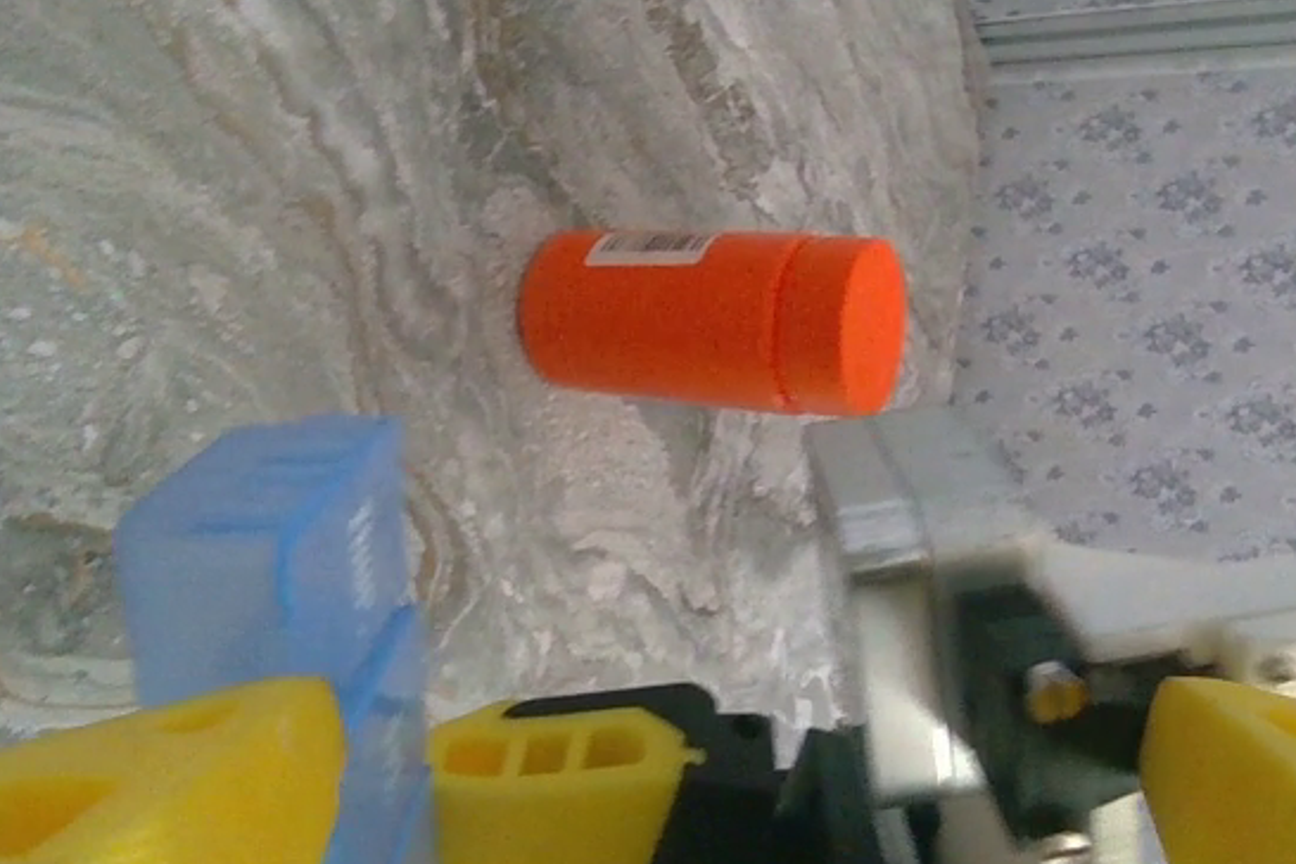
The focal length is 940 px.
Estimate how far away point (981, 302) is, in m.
0.802
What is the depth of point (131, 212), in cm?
18.7
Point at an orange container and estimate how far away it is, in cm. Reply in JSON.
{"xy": [744, 319], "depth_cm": 25.2}
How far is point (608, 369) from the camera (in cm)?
28.3
